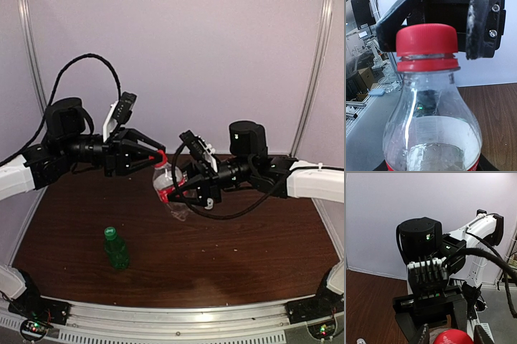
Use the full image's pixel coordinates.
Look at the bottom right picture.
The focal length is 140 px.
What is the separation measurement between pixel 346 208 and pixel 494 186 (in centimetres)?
82.6

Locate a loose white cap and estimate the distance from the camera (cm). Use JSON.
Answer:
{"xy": [361, 343], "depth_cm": 36.7}

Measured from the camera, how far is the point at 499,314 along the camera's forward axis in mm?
590

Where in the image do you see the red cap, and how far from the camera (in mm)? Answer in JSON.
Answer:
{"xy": [452, 343], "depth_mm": 76}

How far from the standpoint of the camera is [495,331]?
495 millimetres

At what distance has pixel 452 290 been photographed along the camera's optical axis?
0.619 ft

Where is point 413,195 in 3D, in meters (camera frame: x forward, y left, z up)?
(0.629, 0.099, 0.312)

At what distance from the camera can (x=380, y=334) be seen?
17.27 inches

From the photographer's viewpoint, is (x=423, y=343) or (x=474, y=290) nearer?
(x=423, y=343)

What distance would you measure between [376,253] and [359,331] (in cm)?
46.1

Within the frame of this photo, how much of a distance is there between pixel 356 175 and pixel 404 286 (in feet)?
2.195

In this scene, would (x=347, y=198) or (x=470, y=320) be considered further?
(x=347, y=198)

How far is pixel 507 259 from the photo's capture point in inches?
28.78

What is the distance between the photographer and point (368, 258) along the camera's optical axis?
2.596 feet

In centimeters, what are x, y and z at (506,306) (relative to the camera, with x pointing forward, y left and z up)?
(64.4, -41.0, -27.0)

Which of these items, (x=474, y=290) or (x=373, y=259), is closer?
(x=474, y=290)

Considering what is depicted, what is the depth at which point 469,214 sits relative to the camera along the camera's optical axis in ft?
2.147

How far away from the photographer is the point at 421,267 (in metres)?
0.123

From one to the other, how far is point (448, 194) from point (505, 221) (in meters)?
0.341

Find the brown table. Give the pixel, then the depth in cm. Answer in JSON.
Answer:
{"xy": [353, 301], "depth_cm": 55.8}
